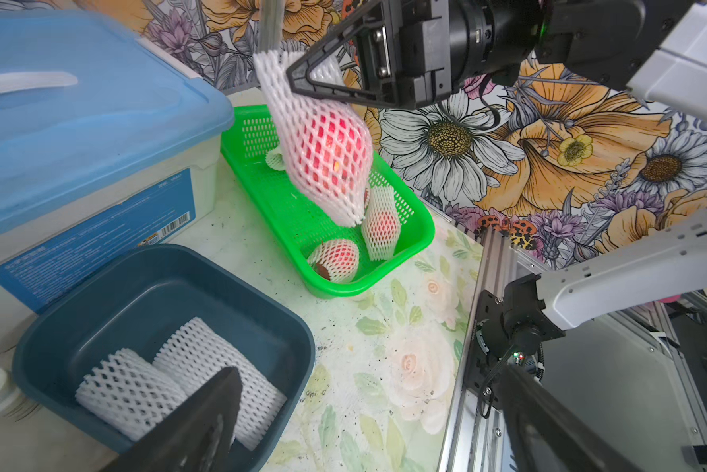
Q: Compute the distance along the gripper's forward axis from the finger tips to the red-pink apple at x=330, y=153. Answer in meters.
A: ~0.145 m.
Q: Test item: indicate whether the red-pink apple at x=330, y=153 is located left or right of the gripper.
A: Left.
